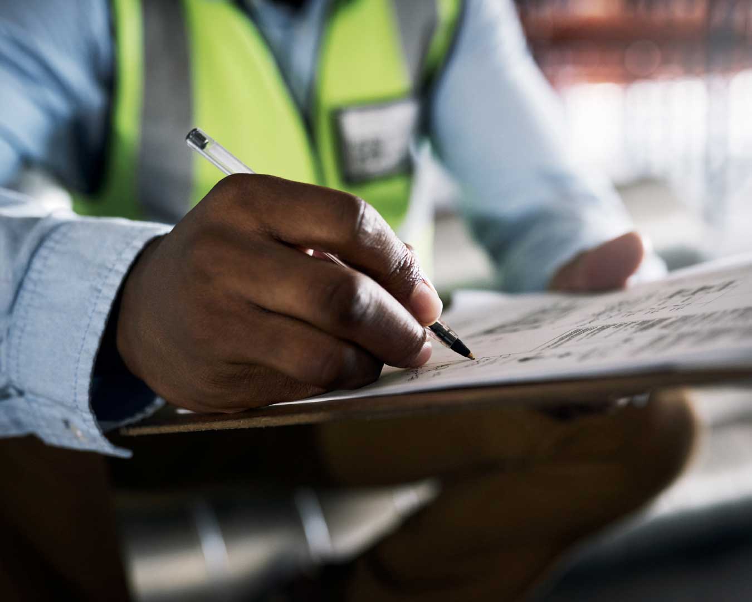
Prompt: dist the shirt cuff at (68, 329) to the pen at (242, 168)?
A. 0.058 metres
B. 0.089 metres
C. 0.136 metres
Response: B

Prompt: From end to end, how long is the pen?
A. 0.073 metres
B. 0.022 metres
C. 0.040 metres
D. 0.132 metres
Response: D

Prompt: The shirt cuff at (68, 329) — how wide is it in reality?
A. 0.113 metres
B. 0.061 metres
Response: B

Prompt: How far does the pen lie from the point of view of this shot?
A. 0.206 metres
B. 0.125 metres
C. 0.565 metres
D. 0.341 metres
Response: D

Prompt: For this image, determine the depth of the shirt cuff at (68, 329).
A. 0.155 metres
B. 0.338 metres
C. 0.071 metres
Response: B

